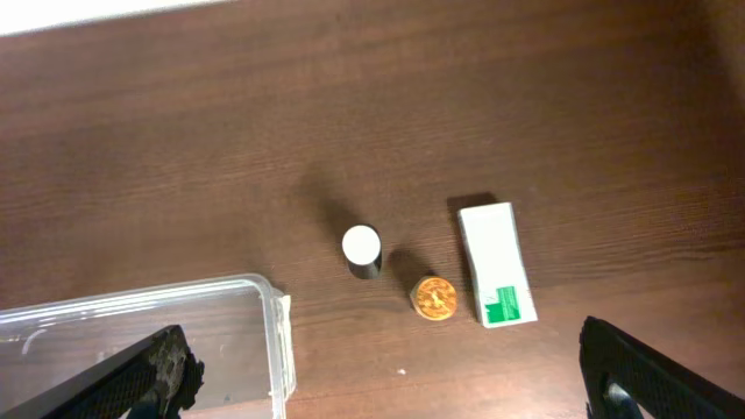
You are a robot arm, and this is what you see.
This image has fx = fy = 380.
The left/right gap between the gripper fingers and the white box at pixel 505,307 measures 13 cm to the right.
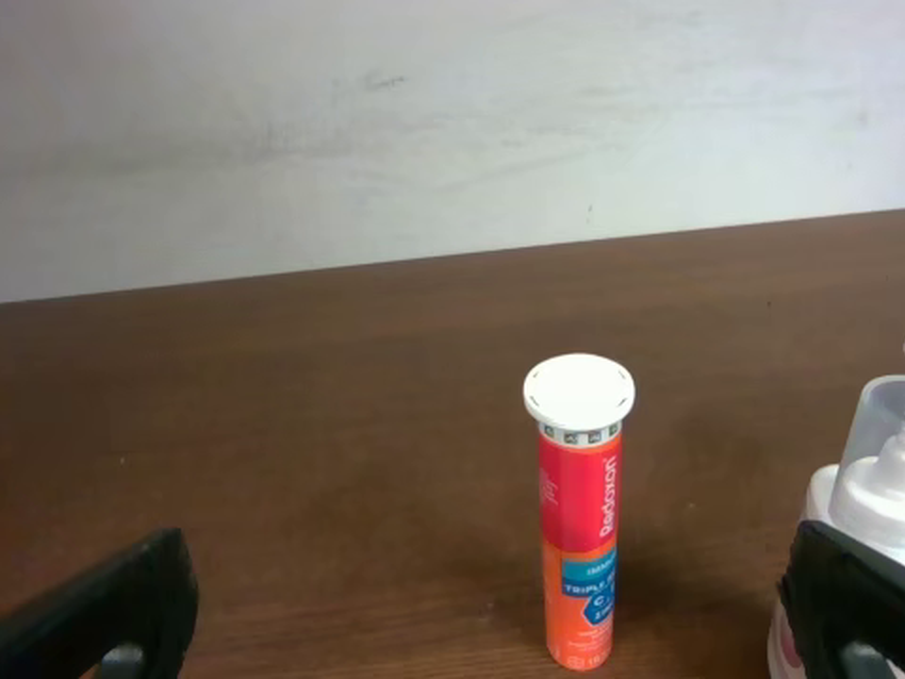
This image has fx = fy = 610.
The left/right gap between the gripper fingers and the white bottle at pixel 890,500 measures 12 cm to the right.
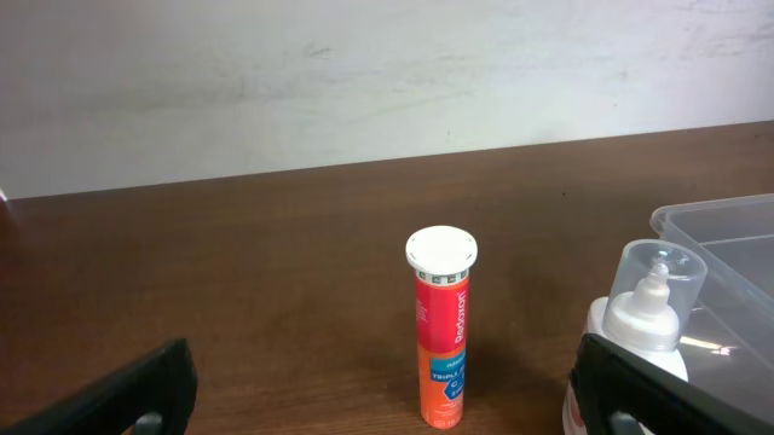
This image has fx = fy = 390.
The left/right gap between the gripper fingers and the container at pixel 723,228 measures 23 cm to the right.
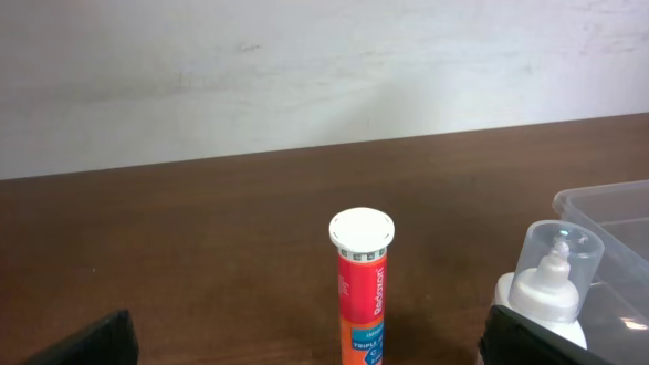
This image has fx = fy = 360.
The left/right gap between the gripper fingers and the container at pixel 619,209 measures 23 cm to the right.
